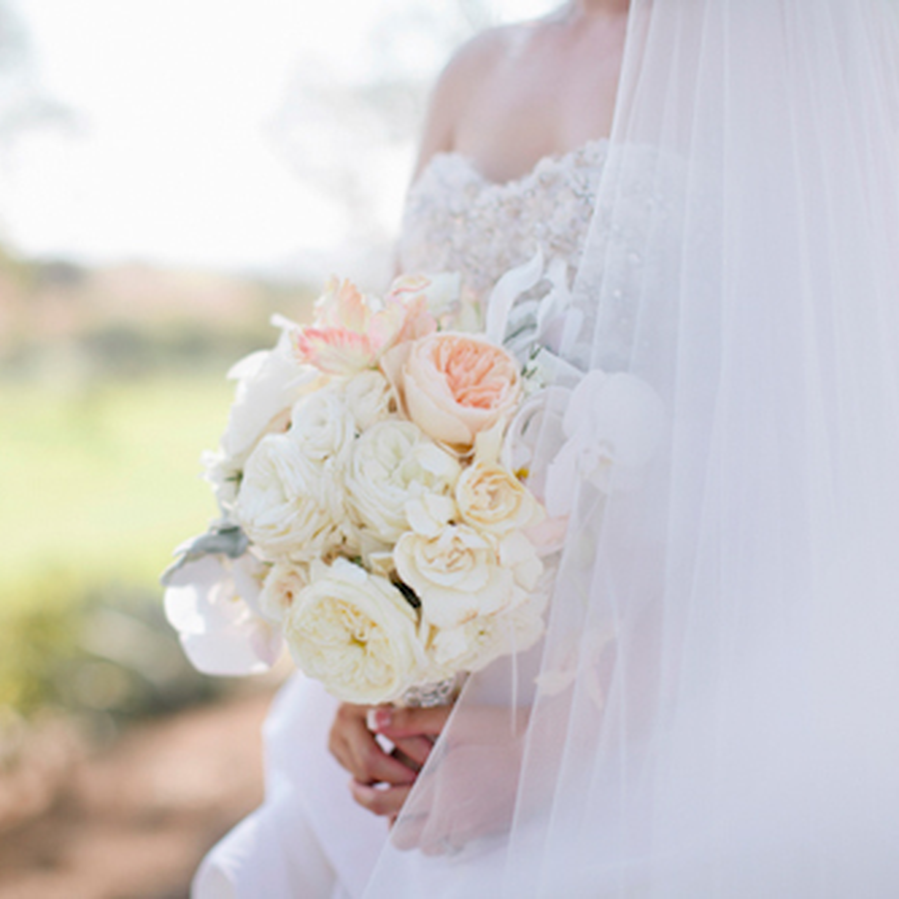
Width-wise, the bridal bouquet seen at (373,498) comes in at 270 mm.
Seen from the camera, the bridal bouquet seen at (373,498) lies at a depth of 710 mm.
